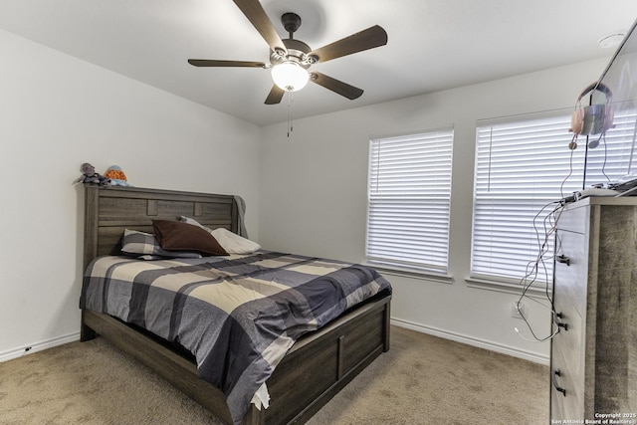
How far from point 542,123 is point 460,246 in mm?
1260

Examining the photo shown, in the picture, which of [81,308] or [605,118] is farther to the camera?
[81,308]

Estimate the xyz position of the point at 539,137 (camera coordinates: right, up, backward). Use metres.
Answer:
(1.90, 0.64, -2.41)

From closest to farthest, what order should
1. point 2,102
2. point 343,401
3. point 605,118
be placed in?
1. point 605,118
2. point 343,401
3. point 2,102

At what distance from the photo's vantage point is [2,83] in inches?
83.9

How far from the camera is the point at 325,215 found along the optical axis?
144 inches

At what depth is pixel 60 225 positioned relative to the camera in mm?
2438

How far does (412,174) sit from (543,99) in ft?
4.08

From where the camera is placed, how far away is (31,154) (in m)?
2.27

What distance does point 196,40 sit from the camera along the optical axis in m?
2.13

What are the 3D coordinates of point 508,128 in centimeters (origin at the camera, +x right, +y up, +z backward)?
(172, 76, -255)

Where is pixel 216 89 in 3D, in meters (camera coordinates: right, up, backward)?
(-1.10, 1.33, -3.04)

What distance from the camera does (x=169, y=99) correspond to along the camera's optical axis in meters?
3.17

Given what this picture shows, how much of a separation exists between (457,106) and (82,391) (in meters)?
3.75

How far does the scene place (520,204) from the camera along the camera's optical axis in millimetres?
2496

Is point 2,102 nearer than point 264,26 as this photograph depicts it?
No

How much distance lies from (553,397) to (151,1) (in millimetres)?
3082

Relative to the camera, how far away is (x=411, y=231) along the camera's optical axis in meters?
3.07

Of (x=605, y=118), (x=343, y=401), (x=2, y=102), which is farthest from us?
(x=2, y=102)

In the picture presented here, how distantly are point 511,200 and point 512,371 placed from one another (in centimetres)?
141

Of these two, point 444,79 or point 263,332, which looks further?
point 444,79

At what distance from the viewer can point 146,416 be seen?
1.59 m

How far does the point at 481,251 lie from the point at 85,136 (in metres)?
3.82
